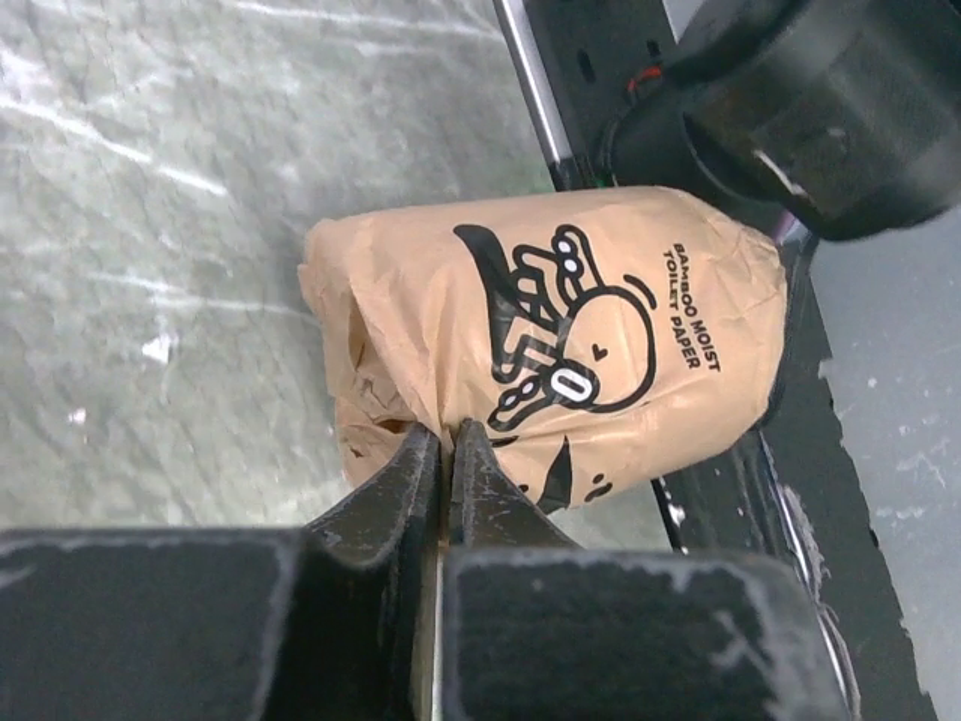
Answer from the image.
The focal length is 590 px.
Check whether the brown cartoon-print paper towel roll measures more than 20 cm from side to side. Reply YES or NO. NO
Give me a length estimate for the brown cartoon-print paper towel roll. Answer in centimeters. Around 14.0 cm, longest side.
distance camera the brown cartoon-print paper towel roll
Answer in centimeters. Looks like 15.9 cm.
